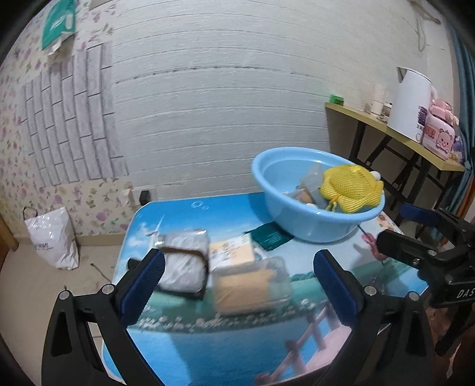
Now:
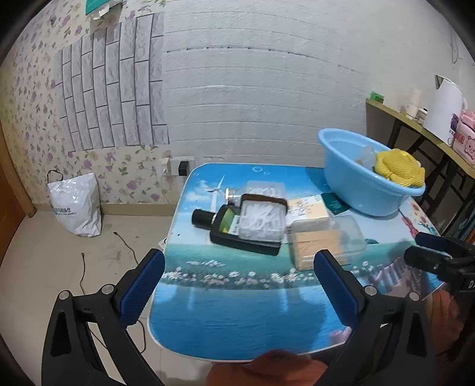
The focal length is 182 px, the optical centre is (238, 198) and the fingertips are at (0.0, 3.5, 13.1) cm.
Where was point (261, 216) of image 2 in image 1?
[177, 267]
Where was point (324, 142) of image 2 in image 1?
[256, 174]
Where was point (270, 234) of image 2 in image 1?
[185, 285]
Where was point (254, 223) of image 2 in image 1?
[170, 276]
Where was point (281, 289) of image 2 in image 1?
[205, 333]
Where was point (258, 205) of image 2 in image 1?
[176, 256]
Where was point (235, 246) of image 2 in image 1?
[164, 292]
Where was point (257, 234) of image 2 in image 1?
[174, 286]
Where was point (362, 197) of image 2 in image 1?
[305, 227]
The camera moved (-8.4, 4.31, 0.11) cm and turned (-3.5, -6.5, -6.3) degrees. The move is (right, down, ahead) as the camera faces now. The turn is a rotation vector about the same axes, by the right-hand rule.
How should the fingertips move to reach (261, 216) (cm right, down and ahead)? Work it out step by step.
Match in image 1: (177, 267)
Lens distortion: too large to triangulate
Depth by eye ≈ 20.3 cm
Right of the camera = (x - centre x) * depth / focal length = (261 - 238) * 20.3 / 182 = 2.6 cm
Down from the camera = (y - centre y) * depth / focal length = (216 - 198) * 20.3 / 182 = 2.0 cm
Offset = (right, down, depth) - fingertips = (2.6, 2.0, 20.3) - (0.0, 3.5, 13.1) = (2.6, -1.5, 7.2) cm
Would closing now pinch that exact spot? no
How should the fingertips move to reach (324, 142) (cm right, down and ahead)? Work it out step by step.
Match in image 1: (256, 174)
Lens distortion: too large to triangulate
Depth by eye ≈ 27.7 cm
Right of the camera ≈ 14.8 cm
Down from the camera ≈ -9.5 cm
Offset = (right, down, depth) - fingertips = (14.8, -9.5, 27.7) - (0.0, 3.5, 13.1) = (14.8, -13.0, 14.6) cm
Would closing now pinch that exact spot? no
